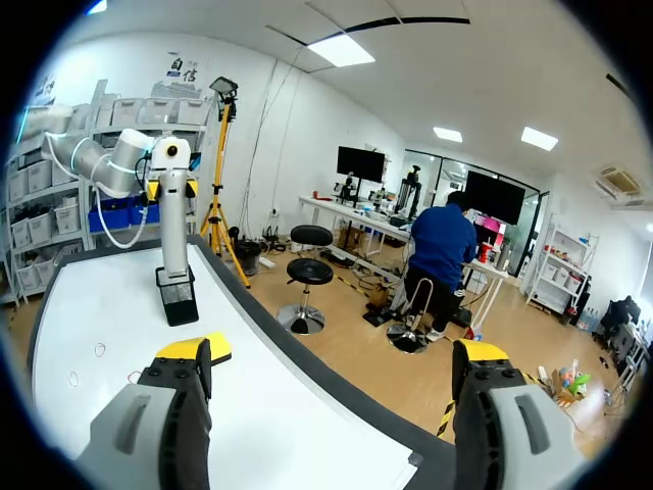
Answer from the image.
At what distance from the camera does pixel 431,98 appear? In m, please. 2.410 m
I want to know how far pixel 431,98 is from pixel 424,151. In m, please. 2.811 m
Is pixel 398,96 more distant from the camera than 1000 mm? yes
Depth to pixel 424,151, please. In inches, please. 197.1 in
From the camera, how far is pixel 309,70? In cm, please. 236.6 cm
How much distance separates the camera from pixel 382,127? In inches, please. 166.0 in
